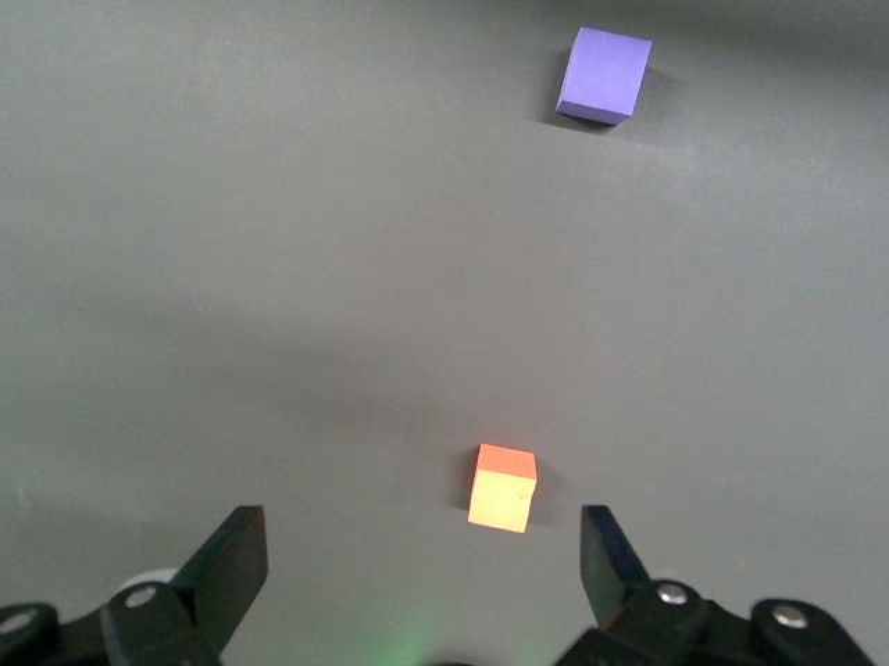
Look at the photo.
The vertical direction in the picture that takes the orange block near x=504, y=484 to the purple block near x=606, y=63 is up.
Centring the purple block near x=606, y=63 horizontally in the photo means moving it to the left.
